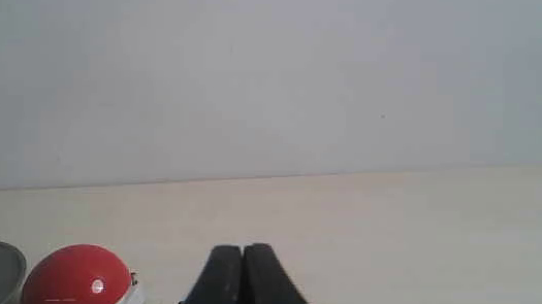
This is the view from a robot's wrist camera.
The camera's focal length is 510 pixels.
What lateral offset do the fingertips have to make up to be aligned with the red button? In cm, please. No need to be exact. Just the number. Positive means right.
-13

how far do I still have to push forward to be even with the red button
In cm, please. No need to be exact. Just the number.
25

